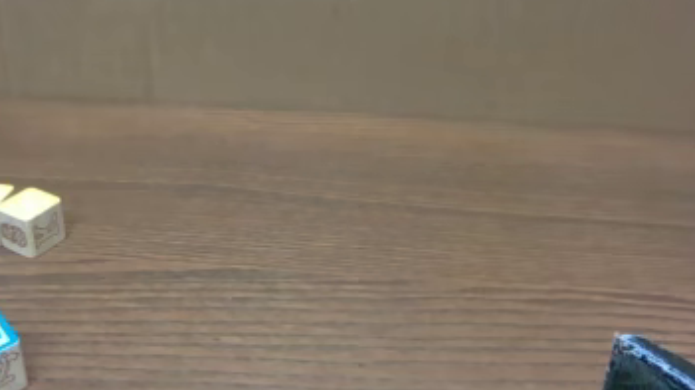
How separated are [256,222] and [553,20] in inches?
13.19

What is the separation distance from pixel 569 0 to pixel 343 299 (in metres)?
0.362

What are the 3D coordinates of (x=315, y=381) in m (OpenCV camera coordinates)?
(-0.017, 0.094, 0.337)

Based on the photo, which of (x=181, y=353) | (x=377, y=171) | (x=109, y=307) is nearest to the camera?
(x=181, y=353)

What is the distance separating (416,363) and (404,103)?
0.329 metres

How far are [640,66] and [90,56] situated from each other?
1.716 ft

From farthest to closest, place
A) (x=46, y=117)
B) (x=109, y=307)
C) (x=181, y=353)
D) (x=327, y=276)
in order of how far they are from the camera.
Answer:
1. (x=46, y=117)
2. (x=327, y=276)
3. (x=109, y=307)
4. (x=181, y=353)

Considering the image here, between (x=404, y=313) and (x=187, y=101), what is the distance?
34.8 centimetres

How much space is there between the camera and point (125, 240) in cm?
42.4

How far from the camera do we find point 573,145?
60.2 cm

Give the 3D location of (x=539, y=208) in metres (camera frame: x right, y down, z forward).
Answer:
(0.143, 0.009, 0.503)

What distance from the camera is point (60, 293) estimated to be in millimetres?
375

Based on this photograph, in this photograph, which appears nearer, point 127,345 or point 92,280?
point 127,345

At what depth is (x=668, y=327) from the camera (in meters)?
0.396

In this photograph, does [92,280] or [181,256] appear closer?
[92,280]

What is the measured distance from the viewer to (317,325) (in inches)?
14.63

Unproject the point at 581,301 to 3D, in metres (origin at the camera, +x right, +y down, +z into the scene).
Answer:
(0.140, 0.064, 0.411)

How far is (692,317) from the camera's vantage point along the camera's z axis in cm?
40.8

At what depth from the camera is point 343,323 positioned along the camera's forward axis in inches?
14.77

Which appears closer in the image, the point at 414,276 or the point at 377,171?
the point at 414,276

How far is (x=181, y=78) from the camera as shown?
61.1 cm

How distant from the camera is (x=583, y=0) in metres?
0.580

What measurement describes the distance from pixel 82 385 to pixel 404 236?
0.229 m
